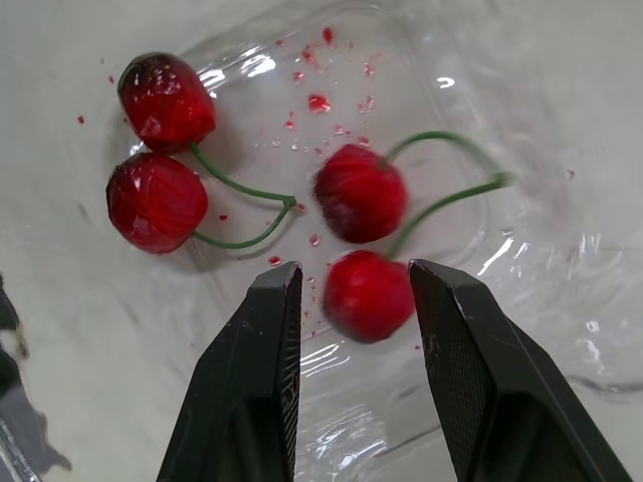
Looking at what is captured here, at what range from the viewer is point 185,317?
14.6cm

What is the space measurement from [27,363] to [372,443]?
13.3 cm

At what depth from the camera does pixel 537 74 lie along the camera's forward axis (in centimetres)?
13.6

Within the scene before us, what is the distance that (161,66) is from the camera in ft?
0.395

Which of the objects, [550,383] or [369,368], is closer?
[550,383]

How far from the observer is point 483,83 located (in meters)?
0.139

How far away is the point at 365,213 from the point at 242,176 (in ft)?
0.156

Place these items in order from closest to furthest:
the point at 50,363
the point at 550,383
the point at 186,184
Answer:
the point at 550,383 → the point at 186,184 → the point at 50,363

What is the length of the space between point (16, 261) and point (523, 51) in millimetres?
200

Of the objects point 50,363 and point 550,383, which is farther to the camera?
point 50,363

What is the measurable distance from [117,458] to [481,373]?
0.147m

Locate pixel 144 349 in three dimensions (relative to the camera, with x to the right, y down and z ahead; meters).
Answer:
(-0.067, 0.040, 0.146)

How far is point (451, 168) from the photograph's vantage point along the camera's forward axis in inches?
5.57

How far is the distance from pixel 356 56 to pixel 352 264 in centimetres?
7.5

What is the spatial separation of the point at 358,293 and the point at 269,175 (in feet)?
0.176

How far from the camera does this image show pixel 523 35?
5.32 inches

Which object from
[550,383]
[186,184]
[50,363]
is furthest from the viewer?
[50,363]

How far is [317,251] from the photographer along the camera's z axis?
0.471 feet

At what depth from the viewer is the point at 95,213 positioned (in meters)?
0.146

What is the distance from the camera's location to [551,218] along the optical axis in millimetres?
138

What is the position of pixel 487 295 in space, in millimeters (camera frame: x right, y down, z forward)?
(31, 10, 74)

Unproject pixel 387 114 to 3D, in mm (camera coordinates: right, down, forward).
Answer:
(23, -46, 142)

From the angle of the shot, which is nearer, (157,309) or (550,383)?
(550,383)
